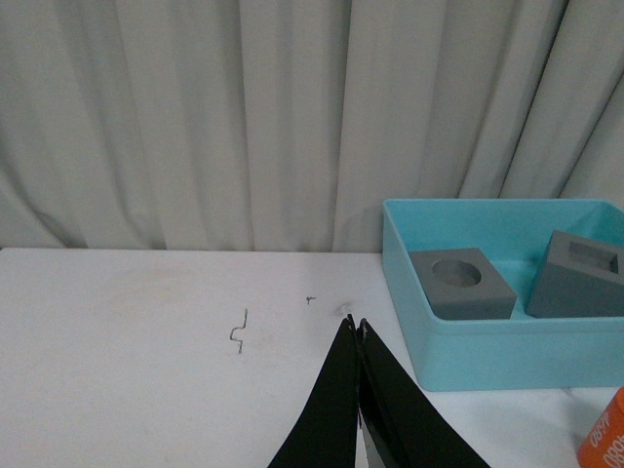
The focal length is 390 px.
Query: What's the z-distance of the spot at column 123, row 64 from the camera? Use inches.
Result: About 17.0 in.
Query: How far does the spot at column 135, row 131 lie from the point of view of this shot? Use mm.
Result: Looks like 477 mm.
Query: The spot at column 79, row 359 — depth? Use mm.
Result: Around 415 mm.
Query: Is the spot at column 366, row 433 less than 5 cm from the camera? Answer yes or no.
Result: No.
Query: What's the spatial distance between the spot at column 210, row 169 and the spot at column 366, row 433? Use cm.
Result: My estimate is 46.5 cm.
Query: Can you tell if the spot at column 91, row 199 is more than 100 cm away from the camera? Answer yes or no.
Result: No.
